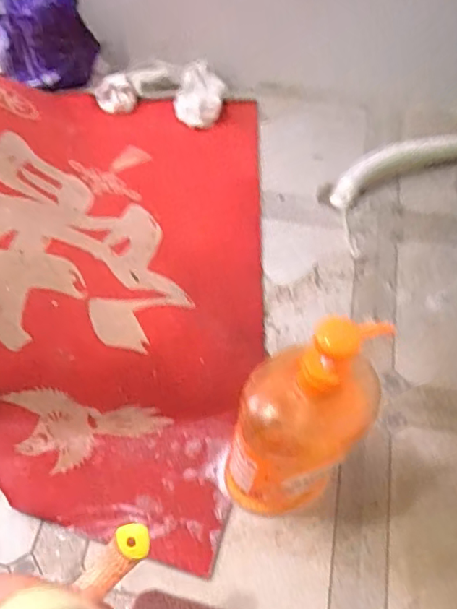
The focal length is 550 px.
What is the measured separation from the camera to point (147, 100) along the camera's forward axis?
977 mm

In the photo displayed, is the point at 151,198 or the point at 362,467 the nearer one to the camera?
the point at 362,467

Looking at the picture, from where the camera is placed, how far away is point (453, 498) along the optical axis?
57.4 cm

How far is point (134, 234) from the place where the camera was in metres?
0.732

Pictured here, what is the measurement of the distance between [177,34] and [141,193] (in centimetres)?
41.2

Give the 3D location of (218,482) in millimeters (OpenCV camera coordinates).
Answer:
(-10, 194, 571)

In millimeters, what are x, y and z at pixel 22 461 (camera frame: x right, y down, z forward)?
(-224, 171, 561)

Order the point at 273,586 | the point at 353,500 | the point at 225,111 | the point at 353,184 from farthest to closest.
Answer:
the point at 225,111 > the point at 353,184 > the point at 353,500 > the point at 273,586

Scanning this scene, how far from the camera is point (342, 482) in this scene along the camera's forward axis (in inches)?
22.73

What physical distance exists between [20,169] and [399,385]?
52.9cm

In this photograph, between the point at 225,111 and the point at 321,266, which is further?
the point at 225,111

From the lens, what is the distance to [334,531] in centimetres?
54.8

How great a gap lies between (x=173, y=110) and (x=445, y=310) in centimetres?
53.2

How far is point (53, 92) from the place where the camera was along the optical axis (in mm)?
976

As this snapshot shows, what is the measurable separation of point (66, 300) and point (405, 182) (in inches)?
22.53

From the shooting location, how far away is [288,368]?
1.470 ft

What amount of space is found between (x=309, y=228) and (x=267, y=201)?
0.080m

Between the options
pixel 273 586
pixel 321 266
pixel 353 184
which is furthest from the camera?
pixel 353 184

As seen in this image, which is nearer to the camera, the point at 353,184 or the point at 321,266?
the point at 321,266

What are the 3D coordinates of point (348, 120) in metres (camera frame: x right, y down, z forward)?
(0.202, -0.308, 1.005)

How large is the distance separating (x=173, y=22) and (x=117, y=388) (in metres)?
0.754

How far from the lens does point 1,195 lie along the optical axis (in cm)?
59.2

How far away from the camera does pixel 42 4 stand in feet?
2.956
